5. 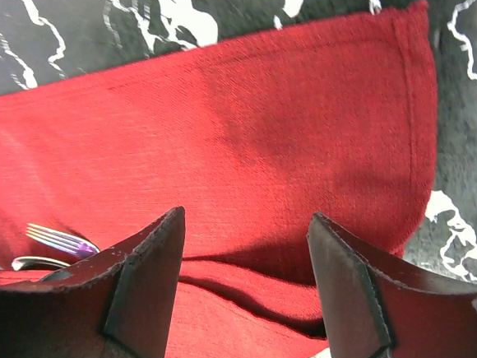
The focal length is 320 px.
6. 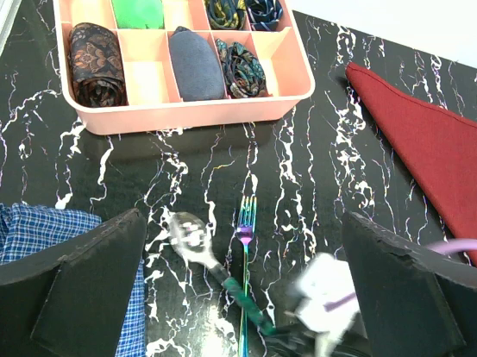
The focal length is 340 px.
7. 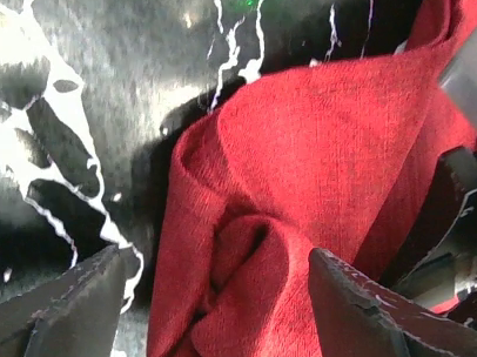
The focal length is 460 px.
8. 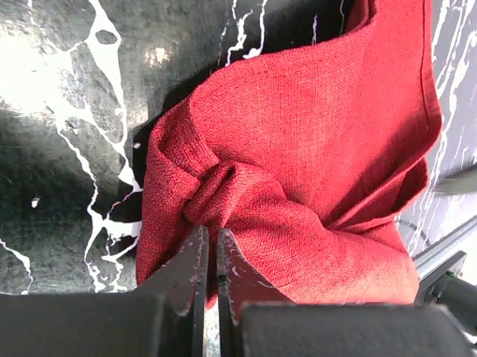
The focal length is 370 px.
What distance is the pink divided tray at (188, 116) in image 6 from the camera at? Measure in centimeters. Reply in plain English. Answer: Its depth is about 42.8 centimeters.
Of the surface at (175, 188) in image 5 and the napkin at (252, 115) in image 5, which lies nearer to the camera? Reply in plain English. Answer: Going with the napkin at (252, 115) in image 5.
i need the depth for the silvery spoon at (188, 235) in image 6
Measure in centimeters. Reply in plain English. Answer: About 41.4 centimeters from the camera.
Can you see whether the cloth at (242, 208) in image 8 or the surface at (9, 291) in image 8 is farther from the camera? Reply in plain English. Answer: The cloth at (242, 208) in image 8, I'd say.
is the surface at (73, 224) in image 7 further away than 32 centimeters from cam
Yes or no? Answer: no
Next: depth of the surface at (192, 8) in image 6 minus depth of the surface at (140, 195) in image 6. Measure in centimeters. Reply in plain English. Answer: By about 7.3 centimeters.
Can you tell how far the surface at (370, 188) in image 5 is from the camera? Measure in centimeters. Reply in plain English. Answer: About 15.5 centimeters from the camera.
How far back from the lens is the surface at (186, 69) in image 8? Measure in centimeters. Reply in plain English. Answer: 13.7 centimeters or so.
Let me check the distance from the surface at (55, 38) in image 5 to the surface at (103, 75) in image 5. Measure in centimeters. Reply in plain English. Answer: Best guess: 3.7 centimeters.
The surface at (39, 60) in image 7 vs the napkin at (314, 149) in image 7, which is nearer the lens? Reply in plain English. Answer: I'd say the surface at (39, 60) in image 7.
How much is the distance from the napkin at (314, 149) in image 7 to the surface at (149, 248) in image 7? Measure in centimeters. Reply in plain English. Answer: About 7.1 centimeters.
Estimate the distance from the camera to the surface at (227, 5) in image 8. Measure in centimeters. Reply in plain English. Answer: Approximately 14.1 centimeters.
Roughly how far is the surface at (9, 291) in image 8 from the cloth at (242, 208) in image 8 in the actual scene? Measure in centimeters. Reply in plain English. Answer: Straight line: 9.0 centimeters.
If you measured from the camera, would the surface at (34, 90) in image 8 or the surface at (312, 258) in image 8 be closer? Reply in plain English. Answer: The surface at (34, 90) in image 8 is closest.
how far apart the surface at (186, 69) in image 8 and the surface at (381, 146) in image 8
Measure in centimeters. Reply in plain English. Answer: The distance is about 15.7 centimeters.
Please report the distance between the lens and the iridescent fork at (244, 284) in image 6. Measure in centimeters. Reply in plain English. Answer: The depth is 42.7 centimeters.
